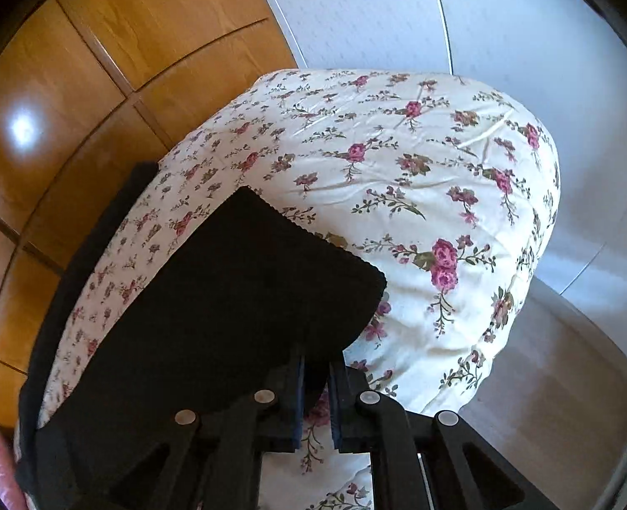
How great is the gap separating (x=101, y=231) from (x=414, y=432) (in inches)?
17.93

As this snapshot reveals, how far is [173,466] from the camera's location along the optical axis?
0.038 meters

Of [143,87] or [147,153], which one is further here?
[147,153]

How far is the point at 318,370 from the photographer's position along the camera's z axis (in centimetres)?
10.7

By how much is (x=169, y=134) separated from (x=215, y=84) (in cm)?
15.1

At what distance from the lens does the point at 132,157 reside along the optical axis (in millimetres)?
416

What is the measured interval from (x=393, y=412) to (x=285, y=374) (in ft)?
0.134

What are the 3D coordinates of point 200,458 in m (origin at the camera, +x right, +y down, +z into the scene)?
(-0.031, 0.055, 0.048)

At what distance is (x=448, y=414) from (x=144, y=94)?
622 mm

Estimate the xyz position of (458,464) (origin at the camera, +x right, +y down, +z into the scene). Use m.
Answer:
(0.035, 0.049, 0.038)

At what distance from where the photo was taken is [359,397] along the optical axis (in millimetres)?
69

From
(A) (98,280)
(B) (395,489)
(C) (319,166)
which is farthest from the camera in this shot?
(A) (98,280)

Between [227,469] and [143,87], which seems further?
[143,87]

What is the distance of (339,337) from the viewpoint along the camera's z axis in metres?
0.114

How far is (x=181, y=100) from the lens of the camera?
42.4 centimetres

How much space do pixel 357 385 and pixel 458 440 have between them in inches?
1.62

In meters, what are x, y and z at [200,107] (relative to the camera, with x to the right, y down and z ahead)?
(-0.249, -0.331, 0.461)

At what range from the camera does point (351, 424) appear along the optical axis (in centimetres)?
6.3

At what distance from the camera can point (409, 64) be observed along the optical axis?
0.407 m

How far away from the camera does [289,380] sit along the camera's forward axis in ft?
0.267

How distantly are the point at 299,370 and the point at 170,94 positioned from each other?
1.899 feet

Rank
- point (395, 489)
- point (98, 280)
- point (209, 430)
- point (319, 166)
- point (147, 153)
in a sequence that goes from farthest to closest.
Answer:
point (147, 153)
point (98, 280)
point (319, 166)
point (209, 430)
point (395, 489)
